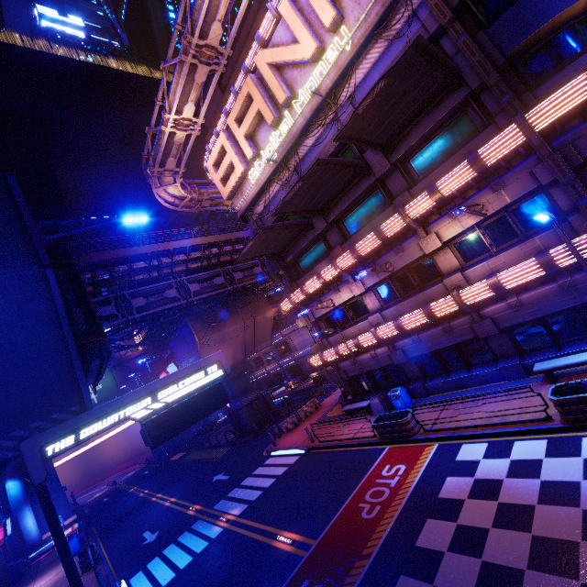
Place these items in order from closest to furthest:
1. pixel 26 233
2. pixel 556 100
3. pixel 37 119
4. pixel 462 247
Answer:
pixel 26 233 < pixel 556 100 < pixel 462 247 < pixel 37 119

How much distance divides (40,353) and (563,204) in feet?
58.4

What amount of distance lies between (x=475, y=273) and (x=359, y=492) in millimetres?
10723

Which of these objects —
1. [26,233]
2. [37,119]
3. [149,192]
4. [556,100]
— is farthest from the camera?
[149,192]

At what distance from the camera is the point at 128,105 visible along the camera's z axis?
215ft

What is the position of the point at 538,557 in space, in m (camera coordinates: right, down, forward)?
(5.26, 5.65, 6.29)

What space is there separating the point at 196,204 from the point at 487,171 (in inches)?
1075

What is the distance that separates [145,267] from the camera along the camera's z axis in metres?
24.8

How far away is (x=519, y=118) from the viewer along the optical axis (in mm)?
10516

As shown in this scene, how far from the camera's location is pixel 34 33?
201 feet

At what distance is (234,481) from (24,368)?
17.6 meters

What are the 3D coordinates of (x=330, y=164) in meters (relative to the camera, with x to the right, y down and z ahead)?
(1.72, -5.96, 13.58)

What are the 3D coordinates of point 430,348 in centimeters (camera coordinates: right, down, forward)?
(741, 295, 1587)

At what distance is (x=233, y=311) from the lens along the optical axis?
32594 millimetres

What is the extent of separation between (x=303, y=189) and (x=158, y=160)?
14.9m

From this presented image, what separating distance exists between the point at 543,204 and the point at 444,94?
6.05 m

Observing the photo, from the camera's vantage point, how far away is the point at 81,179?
74.4 meters

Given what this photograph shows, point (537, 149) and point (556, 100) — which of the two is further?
point (537, 149)

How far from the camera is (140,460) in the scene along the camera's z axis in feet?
185

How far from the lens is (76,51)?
210ft

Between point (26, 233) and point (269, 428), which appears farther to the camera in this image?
point (269, 428)

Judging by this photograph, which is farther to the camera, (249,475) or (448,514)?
(249,475)

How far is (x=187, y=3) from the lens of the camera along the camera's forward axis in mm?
15742
